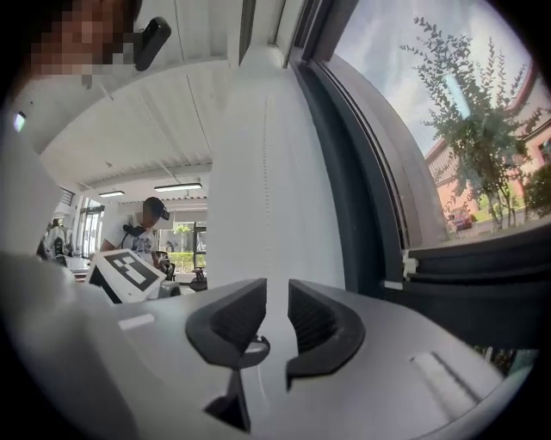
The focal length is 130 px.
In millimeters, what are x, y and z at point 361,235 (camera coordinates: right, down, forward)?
(138, 28, 191)

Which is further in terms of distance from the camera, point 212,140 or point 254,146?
point 212,140

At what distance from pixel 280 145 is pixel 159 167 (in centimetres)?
333.0

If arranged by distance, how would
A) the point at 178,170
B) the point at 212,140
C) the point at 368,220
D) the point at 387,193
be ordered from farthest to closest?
the point at 178,170 > the point at 212,140 > the point at 368,220 > the point at 387,193

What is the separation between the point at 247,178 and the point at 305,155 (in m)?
0.125

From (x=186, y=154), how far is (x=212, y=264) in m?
2.800

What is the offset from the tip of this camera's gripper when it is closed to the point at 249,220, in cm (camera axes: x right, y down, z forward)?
(-3.6, -4.9, 9.3)

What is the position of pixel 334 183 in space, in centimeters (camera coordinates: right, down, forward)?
(10.9, -6.6, 23.0)

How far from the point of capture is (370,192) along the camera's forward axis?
19.5 centimetres

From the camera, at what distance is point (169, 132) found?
58.22 inches

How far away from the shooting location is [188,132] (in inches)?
62.84

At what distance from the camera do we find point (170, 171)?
2.250 meters

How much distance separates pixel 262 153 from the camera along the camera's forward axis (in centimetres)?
23.5

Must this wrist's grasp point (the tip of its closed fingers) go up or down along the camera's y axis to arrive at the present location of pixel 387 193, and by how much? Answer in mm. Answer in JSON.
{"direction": "up", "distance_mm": 90}

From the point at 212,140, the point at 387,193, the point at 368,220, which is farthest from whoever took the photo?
the point at 212,140

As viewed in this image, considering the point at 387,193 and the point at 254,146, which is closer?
the point at 387,193

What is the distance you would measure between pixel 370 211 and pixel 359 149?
118 mm

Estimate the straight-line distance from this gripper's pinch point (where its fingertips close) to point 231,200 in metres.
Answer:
0.144

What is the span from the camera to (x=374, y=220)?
190 mm

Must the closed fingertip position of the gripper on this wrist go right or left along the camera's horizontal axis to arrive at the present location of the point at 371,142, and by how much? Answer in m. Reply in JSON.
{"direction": "right", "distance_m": 0.173}

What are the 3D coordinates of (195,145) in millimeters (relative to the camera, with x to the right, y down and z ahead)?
(-1426, -1279, 1897)

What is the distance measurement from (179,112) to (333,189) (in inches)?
87.48

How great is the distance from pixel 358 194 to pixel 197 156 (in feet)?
9.388

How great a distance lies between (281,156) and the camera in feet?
0.784

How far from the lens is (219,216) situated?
19.5cm

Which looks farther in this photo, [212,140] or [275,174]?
[212,140]

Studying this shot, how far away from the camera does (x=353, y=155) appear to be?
0.219 metres
